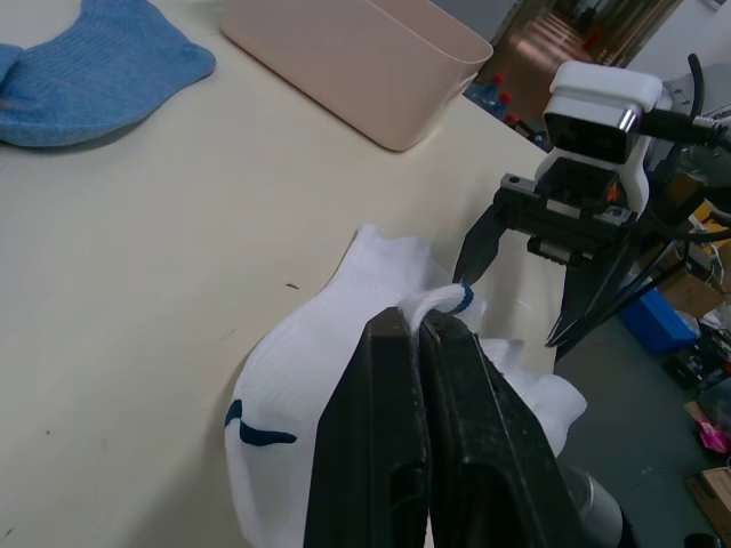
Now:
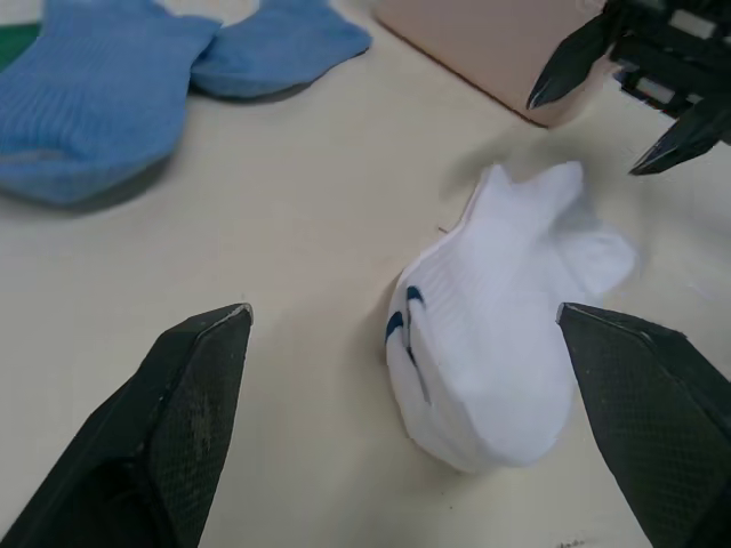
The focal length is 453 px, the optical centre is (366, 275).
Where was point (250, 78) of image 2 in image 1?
[64, 124]
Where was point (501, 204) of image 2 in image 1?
[356, 248]
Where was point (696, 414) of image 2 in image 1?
on the gripper
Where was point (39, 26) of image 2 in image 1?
out of view
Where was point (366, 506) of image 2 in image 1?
out of view
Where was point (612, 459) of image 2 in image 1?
on the gripper
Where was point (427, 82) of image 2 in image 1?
[279, 108]
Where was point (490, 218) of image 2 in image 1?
[344, 266]
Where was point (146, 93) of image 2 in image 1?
out of view
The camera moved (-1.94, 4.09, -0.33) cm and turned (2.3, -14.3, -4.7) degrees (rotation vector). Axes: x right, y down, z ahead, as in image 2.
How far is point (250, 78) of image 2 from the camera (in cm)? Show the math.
Match in image 1: (64, 124)
Lens distortion: small
With the camera's turn undone = (64, 124) rotated by (-2.3, 14.3, 4.7) degrees = (219, 143)
Disparity in y = 143 - 78 = 65 px
Pixels from centre = 143 - 275 = -132 px
Depth = (focal length * move down - pixels from centre * move ahead) / disparity = (453 * 4.09 - (-132) * (-0.33)) / 65 = (1852.77 - 43.56) / 65 = 1809.21 / 65 = 27.8 cm
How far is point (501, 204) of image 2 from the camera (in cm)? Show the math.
Match in image 1: (356, 248)
Lens distortion: small
With the camera's turn undone = (356, 248) rotated by (-2.3, 14.3, 4.7) degrees = (472, 270)
Disparity in y = 270 - 204 = 66 px
Pixels from centre = 270 - 275 = -5 px
Depth = (focal length * move down - pixels from centre * move ahead) / disparity = (453 * 4.09 - (-5) * (-0.33)) / 66 = (1852.77 - 1.65) / 66 = 1851.12 / 66 = 28.0 cm
